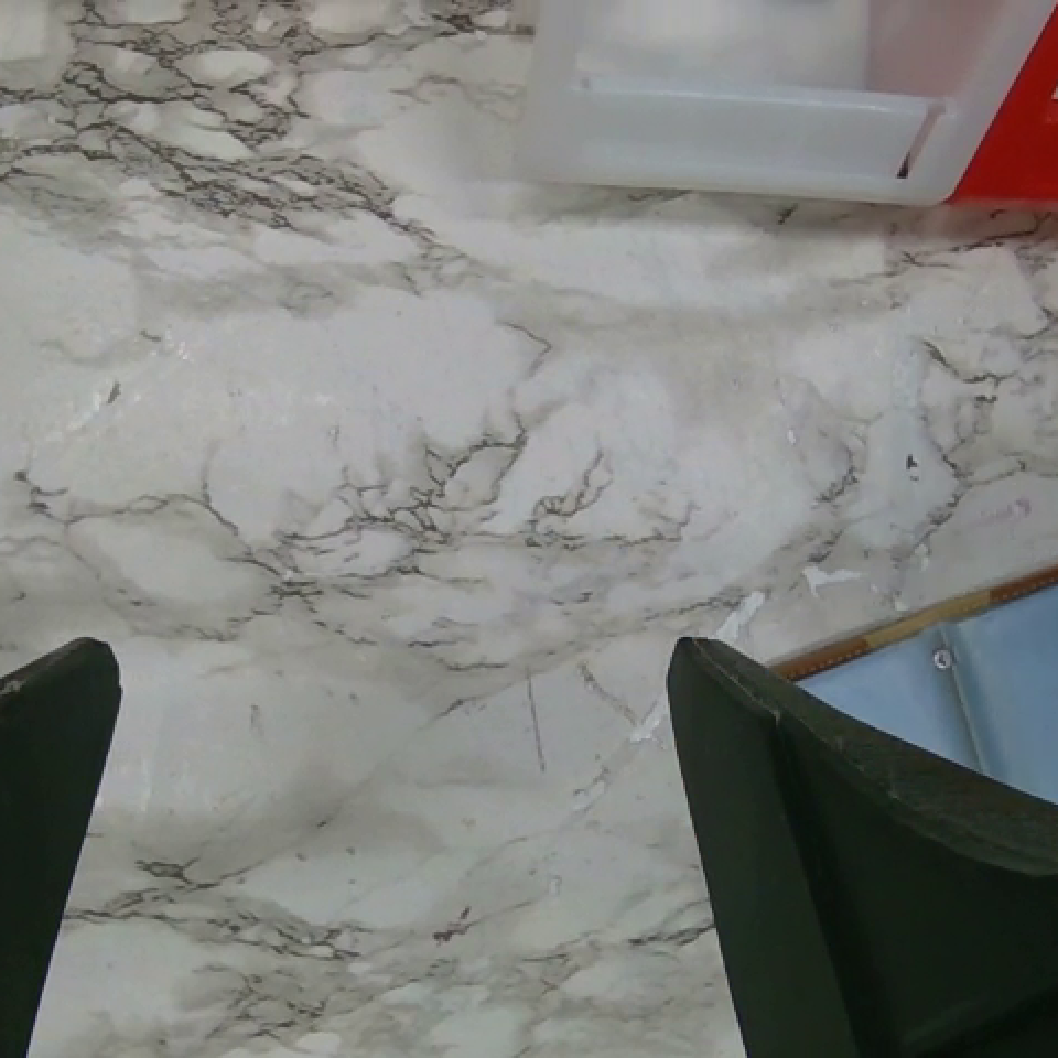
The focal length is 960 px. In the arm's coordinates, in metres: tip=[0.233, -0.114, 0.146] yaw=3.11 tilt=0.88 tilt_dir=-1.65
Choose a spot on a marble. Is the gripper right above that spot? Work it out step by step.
Marble: at (60, 320)
Spot straight below the gripper: (384, 606)
Gap right in the image ≈ -0.094 m
Gap up in the image ≈ 0.082 m
Image right, in the arm's axes = (cos(yaw), sin(yaw)) = (cos(3.11), sin(3.11)) = (-1.000, 0.032)
Image up, in the arm's axes = (-sin(yaw), cos(yaw)) = (-0.032, -1.000)
Move = gap right × image right + gap up × image up = -0.094 × (-1.000, 0.032) + 0.082 × (-0.032, -1.000) = (0.091, -0.085) m
Target = tip + move = (0.233, -0.114) + (0.091, -0.085) = (0.324, -0.199) m
Distance to move = √(0.091² + (-0.085)²) = 0.125 m
Lined up (within 0.02 m)? 0.125 ≥ 0.02, so no
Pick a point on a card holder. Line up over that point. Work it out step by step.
Card holder: at (1054, 682)
Spot straight below the gripper: (384, 606)
Gap right in the image ≈ 0.206 m
Gap up in the image ≈ -0.024 m
Image right, in the arm's axes = (cos(yaw), sin(yaw)) = (cos(3.11), sin(3.11)) = (-1.000, 0.032)
Image up, in the arm's axes = (-sin(yaw), cos(yaw)) = (-0.032, -1.000)
Move = gap right × image right + gap up × image up = 0.206 × (-1.000, 0.032) + (-0.024) × (-0.032, -1.000) = (-0.205, 0.031) m
Target = tip + move = (0.233, -0.114) + (-0.205, 0.031) = (0.028, -0.083) m
Distance to move = √((-0.205)² + 0.031²) = 0.207 m
Lined up already (within 0.02 m)? 0.207 ≥ 0.02, so no
